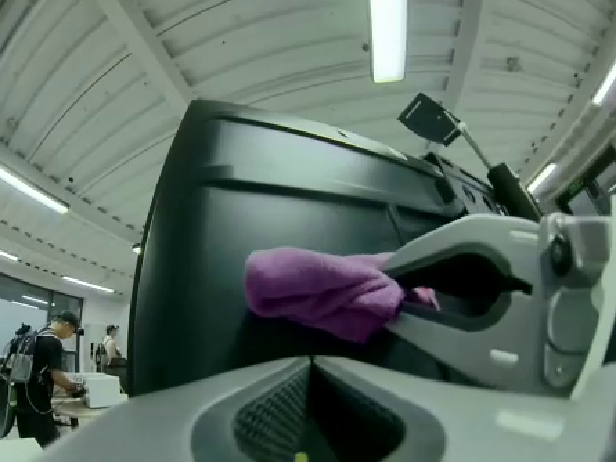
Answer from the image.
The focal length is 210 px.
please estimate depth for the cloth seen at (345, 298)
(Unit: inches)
5.0 inches.
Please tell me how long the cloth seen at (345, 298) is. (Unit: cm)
Around 10.1 centimetres, longest side.
